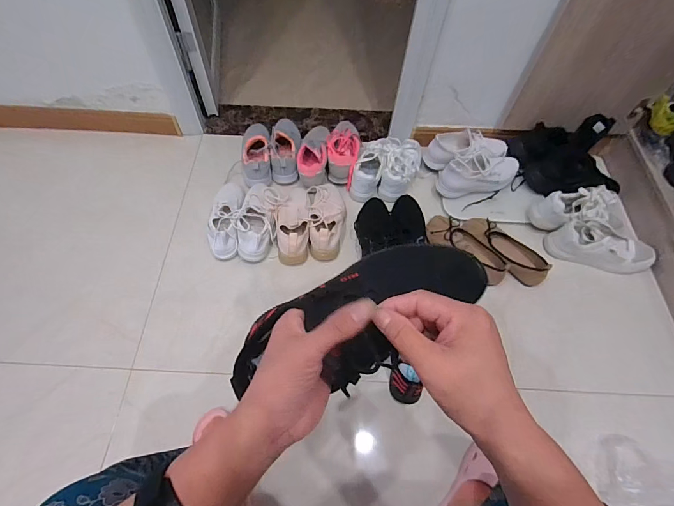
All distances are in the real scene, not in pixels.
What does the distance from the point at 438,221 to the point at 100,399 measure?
91.0 cm

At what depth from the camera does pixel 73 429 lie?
2.367ft

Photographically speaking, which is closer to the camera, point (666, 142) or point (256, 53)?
point (666, 142)

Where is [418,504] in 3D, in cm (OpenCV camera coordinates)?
(15.5, 48.0, 67.7)

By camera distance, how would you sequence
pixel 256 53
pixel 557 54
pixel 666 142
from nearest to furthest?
1. pixel 557 54
2. pixel 666 142
3. pixel 256 53

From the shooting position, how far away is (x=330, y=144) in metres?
1.055

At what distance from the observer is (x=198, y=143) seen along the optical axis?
116.3cm

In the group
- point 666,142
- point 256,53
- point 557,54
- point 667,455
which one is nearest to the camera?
point 667,455

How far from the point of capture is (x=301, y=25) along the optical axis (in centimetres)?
158.2

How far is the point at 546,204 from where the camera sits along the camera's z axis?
1.003m

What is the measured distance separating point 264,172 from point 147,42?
44.4 centimetres

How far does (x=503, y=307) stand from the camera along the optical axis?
3.136ft

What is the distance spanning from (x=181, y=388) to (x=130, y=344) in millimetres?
166

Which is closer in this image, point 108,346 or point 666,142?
point 108,346

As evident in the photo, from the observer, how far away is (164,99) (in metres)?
1.073

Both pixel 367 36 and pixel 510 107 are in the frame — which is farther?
pixel 367 36

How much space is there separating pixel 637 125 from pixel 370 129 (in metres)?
0.762

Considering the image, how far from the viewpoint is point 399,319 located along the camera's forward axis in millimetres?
274

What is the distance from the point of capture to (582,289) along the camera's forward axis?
3.104 ft

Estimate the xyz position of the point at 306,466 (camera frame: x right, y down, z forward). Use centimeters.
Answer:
(-6.2, 43.5, 71.8)

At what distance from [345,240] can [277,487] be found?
597 millimetres

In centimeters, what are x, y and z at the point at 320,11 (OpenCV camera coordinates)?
(-7.7, -106.9, 162.1)

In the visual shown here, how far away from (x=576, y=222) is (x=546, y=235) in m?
0.077
